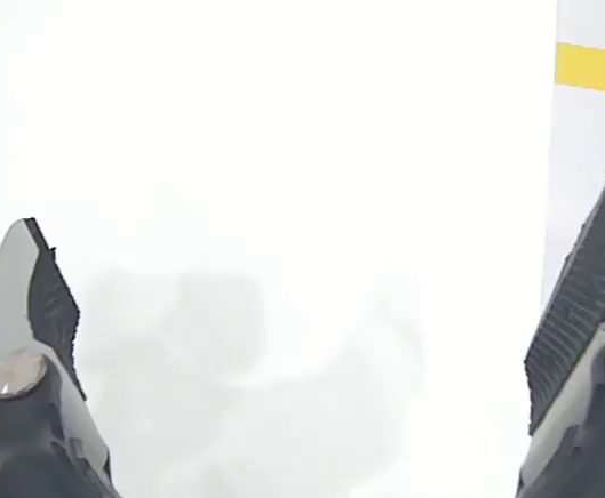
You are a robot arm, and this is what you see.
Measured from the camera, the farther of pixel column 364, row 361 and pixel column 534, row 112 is pixel column 534, row 112.
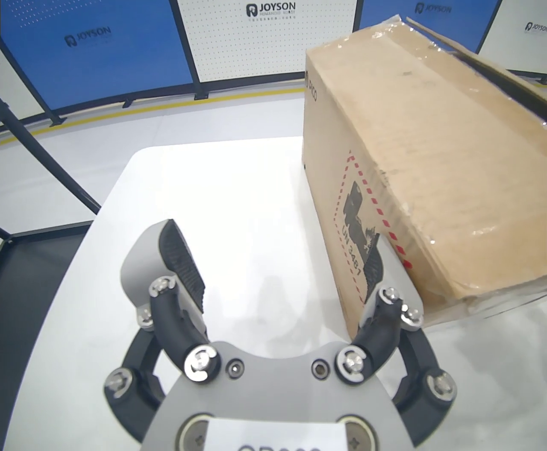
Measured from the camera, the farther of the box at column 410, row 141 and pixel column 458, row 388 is pixel column 458, row 388.
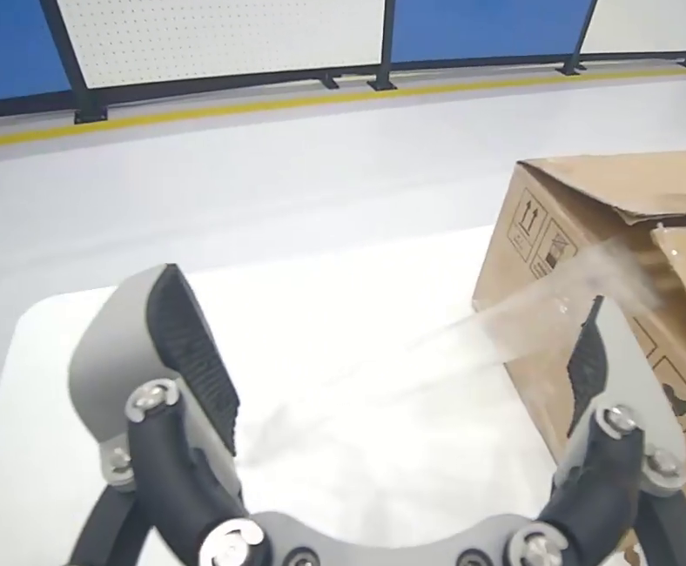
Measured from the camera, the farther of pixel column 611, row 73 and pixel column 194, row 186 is pixel column 611, row 73.
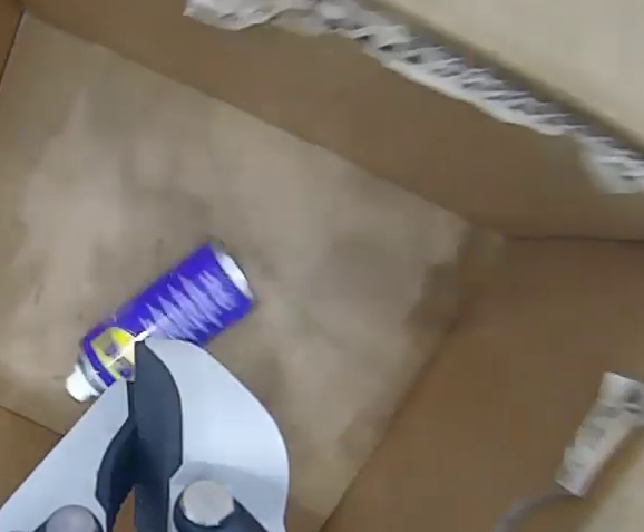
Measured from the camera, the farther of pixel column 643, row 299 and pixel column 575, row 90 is pixel column 643, row 299.
